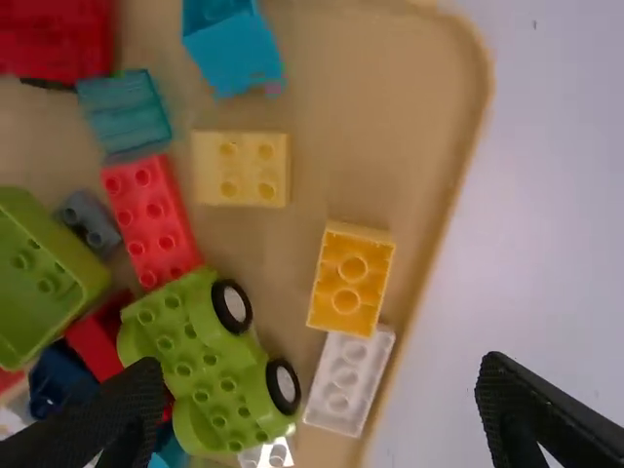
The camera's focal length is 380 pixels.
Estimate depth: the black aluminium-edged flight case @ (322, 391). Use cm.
I don't see the black aluminium-edged flight case anywhere in the frame.
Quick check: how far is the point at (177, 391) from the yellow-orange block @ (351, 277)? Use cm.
10.6 cm
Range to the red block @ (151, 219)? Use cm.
18.2 cm
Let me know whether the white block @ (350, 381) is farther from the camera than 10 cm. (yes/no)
yes
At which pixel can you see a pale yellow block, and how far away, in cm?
(240, 170), 16.5 cm
